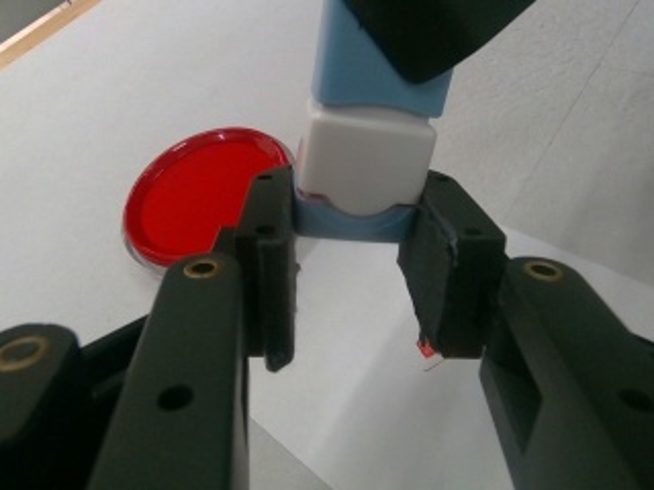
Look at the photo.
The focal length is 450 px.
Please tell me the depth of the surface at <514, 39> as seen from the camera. It's about 0.23 m away.
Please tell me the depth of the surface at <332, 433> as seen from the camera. It's about 0.14 m away.
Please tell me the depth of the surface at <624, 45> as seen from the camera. It's about 0.21 m away.
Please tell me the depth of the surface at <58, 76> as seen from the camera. It's about 0.31 m away.
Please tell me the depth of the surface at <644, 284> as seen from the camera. It's about 0.14 m away.
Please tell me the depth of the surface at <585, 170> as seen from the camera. It's about 0.17 m away.
